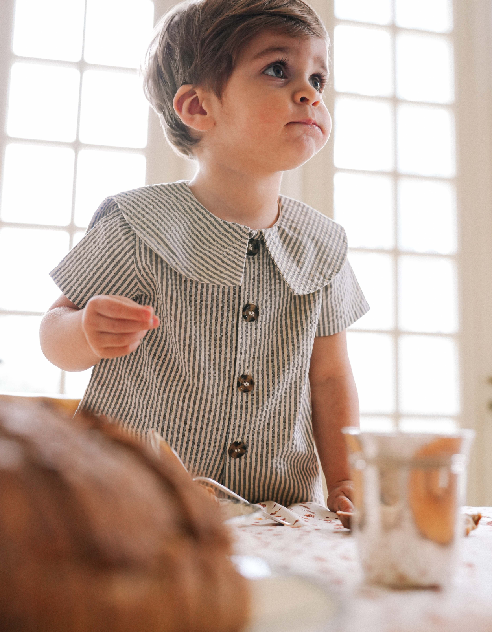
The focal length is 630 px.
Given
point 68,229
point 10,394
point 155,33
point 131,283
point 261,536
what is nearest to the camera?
point 261,536

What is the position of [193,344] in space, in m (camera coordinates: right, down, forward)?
(-0.07, 0.04, 0.82)

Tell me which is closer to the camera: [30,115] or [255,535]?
[255,535]

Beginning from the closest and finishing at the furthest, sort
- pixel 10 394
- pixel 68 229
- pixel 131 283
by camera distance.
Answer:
pixel 131 283 → pixel 10 394 → pixel 68 229

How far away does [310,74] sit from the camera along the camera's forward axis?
931 millimetres

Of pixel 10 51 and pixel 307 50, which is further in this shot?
pixel 10 51

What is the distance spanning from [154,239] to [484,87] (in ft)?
6.75

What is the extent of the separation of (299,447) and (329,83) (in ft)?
5.77

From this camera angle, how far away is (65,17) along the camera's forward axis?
2.16 meters

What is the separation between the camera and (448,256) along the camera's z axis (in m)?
2.29

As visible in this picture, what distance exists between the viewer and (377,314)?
7.34 ft

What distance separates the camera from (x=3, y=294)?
1990 mm

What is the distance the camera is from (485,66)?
2.40m

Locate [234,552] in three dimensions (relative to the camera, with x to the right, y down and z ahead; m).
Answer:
(0.00, 0.08, 0.21)

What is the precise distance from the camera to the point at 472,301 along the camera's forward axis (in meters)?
2.28

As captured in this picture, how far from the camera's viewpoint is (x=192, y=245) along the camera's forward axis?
2.79ft

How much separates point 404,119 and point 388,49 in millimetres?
273

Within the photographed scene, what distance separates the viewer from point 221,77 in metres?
0.95

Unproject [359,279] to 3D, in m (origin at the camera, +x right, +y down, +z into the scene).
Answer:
(0.41, -0.13, 2.25)

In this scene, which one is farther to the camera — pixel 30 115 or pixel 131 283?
pixel 30 115

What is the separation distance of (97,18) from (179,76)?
135 cm

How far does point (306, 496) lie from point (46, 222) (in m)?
1.54

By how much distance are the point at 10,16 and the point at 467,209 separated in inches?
68.1
